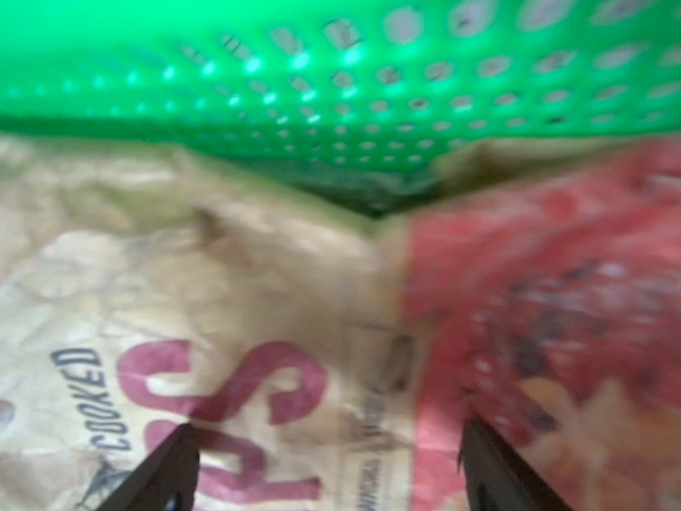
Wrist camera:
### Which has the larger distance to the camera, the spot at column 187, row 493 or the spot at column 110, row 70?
The spot at column 187, row 493.

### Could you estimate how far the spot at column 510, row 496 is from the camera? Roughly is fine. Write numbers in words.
Seventy-five millimetres.

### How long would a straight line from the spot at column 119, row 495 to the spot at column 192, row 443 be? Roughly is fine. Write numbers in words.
Twenty-three millimetres.

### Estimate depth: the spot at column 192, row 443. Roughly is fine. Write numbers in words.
Ninety-four millimetres.

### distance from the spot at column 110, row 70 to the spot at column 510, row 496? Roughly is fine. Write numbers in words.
One hundred ten millimetres.

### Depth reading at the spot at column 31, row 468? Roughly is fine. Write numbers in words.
Ninety-nine millimetres.

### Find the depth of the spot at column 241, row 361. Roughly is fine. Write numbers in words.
Eighty-two millimetres.

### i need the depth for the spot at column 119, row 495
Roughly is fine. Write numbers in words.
Seventy-one millimetres.

